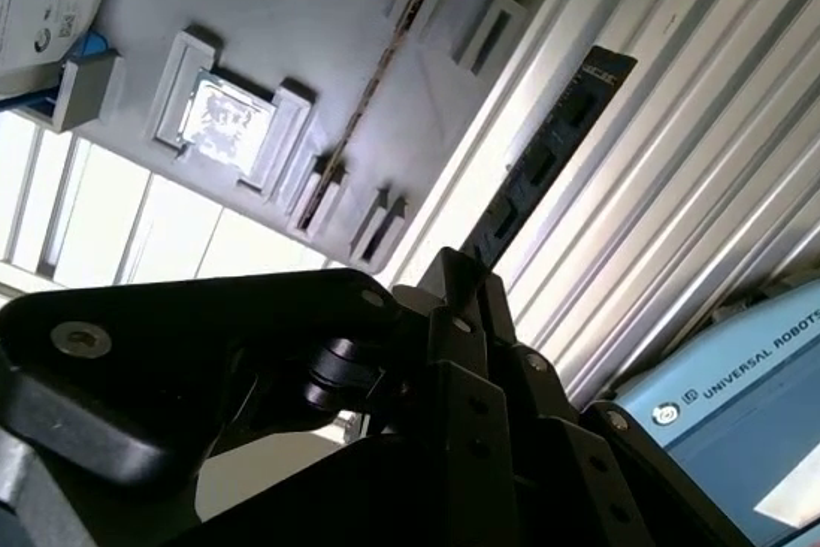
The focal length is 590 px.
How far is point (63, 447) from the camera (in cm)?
6.8
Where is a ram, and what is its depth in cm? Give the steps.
Pixel: (559, 147)
Endpoints: (475, 256), (616, 52)
Span in the image = sqrt((616 - 475)^2 + (256 - 52)^2) = 248 px
Actual span ≈ 5.9 cm
Distance = focal length * actual span / span in the image = 590 * 5.9 / 248 = 14.0 cm
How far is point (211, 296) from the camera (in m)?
0.088
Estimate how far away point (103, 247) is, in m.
0.326
